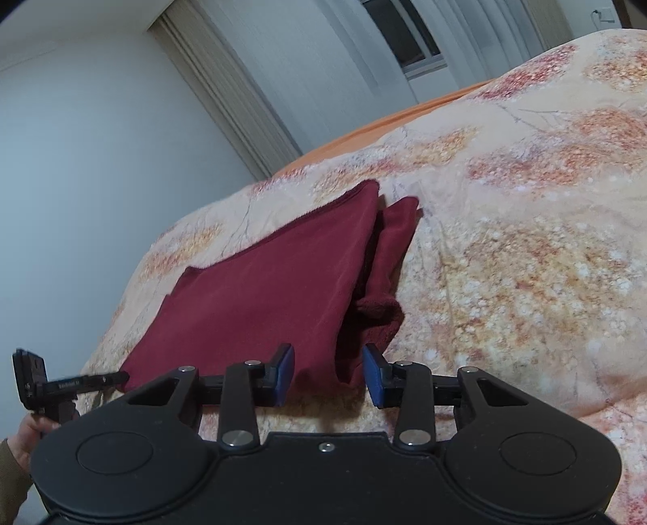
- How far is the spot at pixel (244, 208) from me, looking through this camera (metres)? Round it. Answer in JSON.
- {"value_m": 0.64}
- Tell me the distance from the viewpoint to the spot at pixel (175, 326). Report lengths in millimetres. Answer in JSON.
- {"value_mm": 380}
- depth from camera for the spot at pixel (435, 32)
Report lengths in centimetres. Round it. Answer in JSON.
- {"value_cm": 159}
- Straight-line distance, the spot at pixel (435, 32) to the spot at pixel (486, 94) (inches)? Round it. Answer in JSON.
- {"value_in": 76}
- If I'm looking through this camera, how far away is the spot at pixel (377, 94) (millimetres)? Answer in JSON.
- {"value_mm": 2053}
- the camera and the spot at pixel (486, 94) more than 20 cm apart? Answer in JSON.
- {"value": true}
